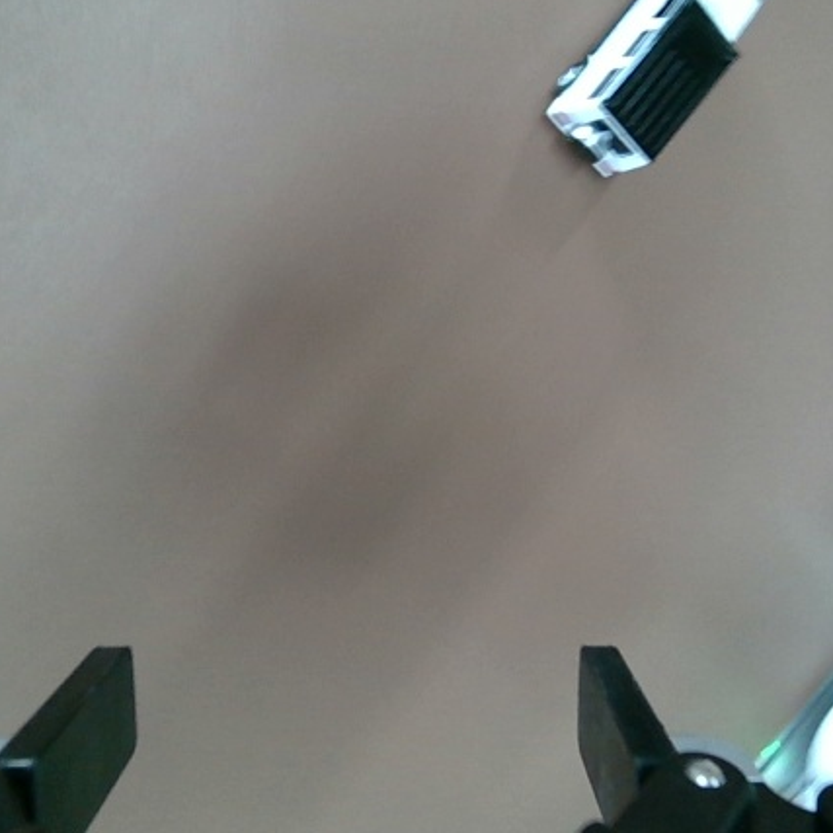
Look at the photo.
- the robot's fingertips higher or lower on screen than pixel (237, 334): Lower.
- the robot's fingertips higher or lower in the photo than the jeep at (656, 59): Lower.
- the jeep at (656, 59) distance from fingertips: 0.297 m.
